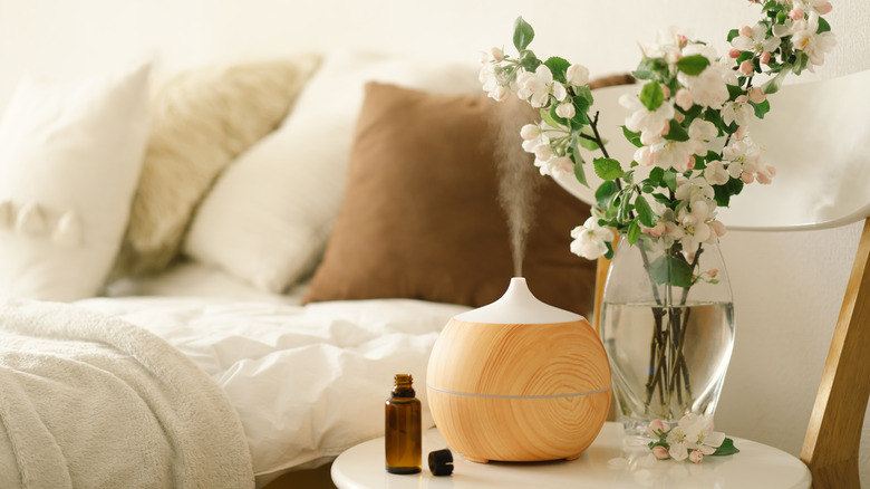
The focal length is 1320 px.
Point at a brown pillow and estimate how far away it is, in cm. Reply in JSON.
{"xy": [441, 212], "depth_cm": 175.6}
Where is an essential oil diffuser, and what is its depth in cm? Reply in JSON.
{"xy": [518, 381], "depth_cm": 127.3}
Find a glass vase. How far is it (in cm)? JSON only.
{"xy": [667, 331], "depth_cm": 132.9}
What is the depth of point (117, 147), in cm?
200.3
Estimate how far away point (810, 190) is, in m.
1.446
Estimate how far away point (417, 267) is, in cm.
175.3
